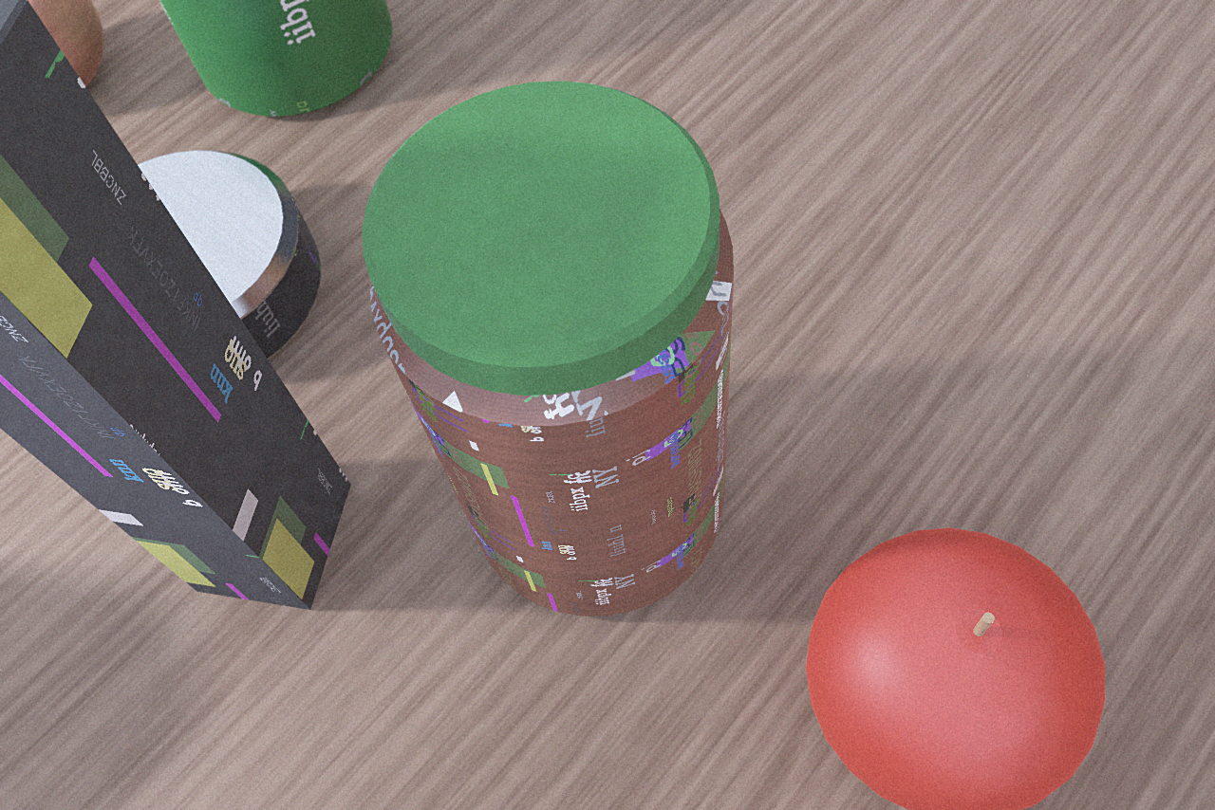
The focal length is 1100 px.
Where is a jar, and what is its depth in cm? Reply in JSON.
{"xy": [563, 334], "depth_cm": 21.0}
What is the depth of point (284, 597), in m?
0.34
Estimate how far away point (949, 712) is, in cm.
25.4
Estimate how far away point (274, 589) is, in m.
0.33
